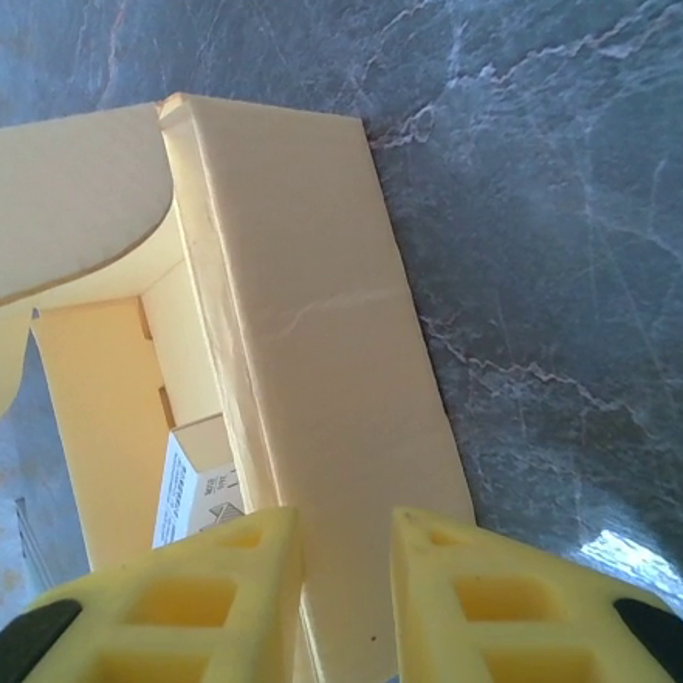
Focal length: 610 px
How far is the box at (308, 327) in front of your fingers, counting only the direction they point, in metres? ~0.024 m
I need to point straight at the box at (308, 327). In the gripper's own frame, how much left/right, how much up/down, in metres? left: 0.007 m and up: 0.023 m
